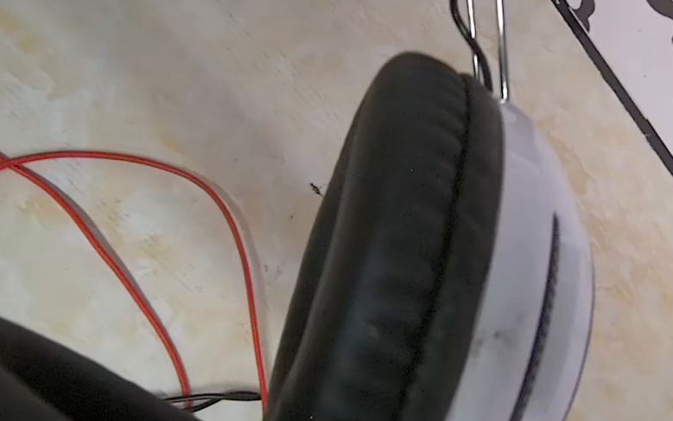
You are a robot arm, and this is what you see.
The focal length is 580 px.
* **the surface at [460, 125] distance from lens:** 11.7 centimeters
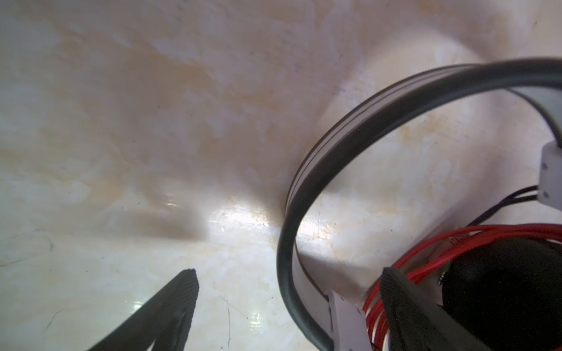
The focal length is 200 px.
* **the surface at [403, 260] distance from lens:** 15.1 centimeters
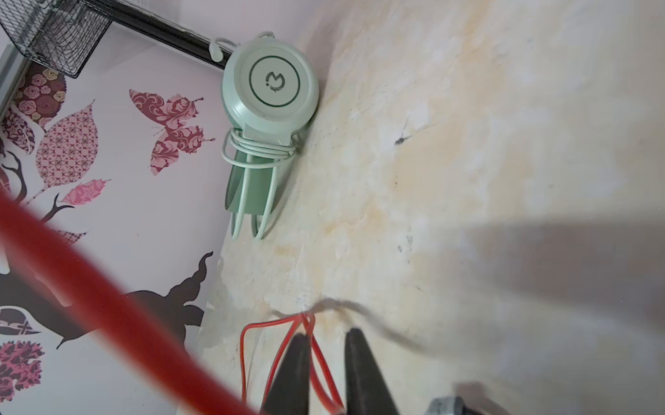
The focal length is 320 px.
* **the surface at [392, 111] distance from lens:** 19.8 centimeters
